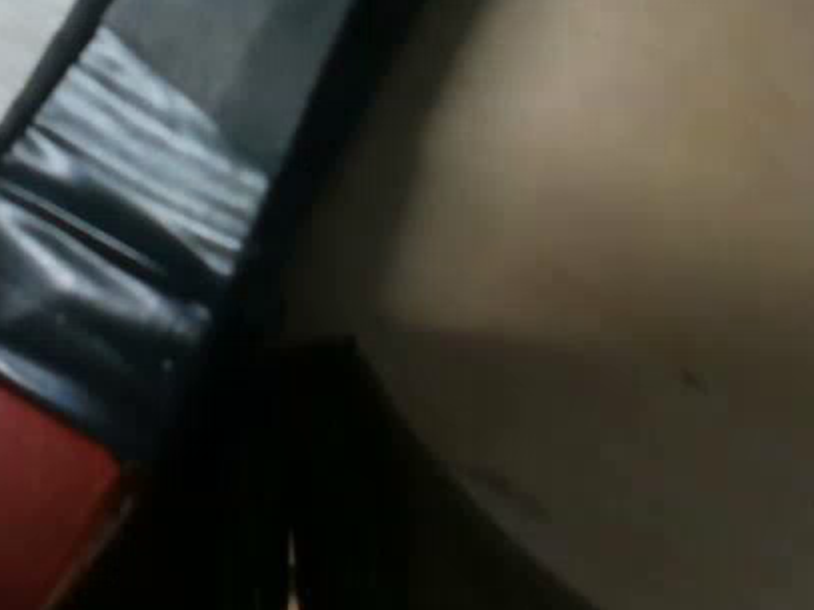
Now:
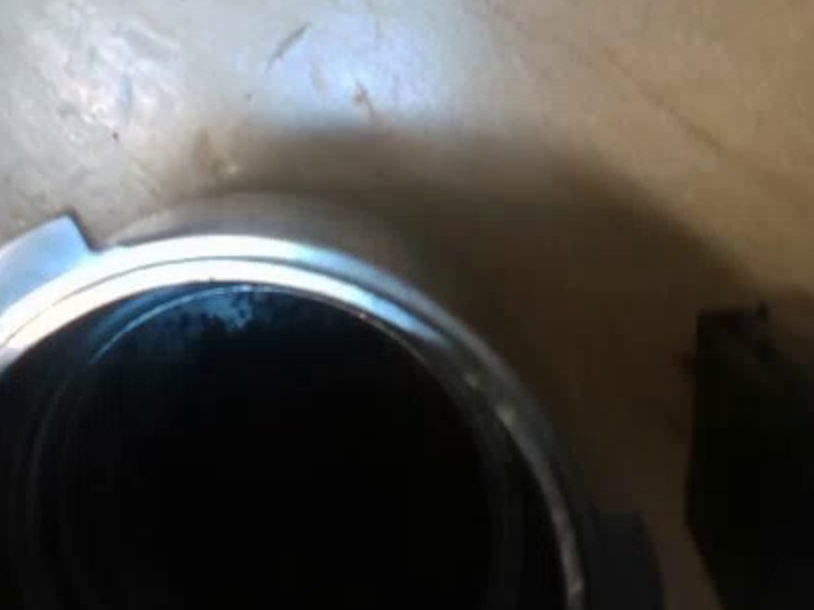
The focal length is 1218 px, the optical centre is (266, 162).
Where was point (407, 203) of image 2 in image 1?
out of view
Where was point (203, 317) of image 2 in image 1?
out of view
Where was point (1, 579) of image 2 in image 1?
out of view
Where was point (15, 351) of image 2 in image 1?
out of view
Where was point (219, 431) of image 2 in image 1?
out of view
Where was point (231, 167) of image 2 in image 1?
out of view
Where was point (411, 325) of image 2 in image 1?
out of view
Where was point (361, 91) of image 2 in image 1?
out of view
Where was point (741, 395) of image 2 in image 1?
on the gripper
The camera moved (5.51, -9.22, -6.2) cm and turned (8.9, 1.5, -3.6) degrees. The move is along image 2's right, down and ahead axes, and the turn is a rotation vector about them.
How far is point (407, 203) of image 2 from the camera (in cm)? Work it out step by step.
In image 1: out of view, so can't triangulate
Depth by eye ≈ 13.1 cm
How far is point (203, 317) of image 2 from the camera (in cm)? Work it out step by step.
In image 1: out of view, so can't triangulate
Depth by eye ≈ 12.1 cm
